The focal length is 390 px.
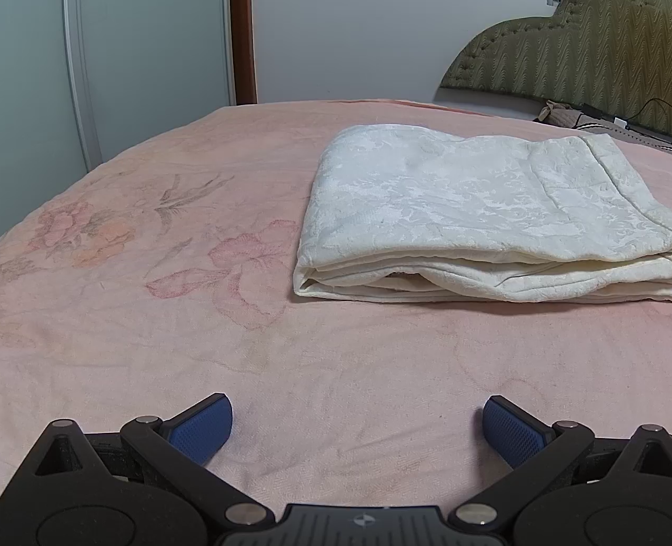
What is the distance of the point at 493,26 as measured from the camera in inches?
44.89

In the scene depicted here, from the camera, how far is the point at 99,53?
0.733 meters

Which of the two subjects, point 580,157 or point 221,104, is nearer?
point 580,157

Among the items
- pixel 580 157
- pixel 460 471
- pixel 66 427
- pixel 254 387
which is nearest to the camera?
pixel 66 427

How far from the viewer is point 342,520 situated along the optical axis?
57 millimetres

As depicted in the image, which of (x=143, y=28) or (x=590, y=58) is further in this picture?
(x=590, y=58)

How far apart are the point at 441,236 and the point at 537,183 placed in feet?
0.537

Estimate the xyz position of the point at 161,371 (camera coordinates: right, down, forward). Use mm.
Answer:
(-79, 42, 159)

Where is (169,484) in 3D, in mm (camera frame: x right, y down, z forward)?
(-35, 42, 66)

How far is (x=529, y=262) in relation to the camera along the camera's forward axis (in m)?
0.183

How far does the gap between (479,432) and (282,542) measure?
105 millimetres

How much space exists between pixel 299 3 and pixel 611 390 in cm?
162.8

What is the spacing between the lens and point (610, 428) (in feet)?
0.410

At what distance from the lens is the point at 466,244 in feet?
0.571

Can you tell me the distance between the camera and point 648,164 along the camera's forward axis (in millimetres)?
476

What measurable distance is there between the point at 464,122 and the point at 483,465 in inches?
21.70

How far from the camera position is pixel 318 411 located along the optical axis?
0.476 ft

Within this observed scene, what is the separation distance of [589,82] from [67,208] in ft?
5.171

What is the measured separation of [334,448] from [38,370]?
15.4 centimetres

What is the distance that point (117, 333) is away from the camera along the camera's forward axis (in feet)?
0.582

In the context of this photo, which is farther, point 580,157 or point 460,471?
point 580,157

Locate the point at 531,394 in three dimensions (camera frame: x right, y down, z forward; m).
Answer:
(0.083, 0.051, 0.146)

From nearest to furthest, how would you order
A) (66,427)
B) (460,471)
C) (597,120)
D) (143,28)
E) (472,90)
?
(66,427) < (460,471) < (143,28) < (597,120) < (472,90)
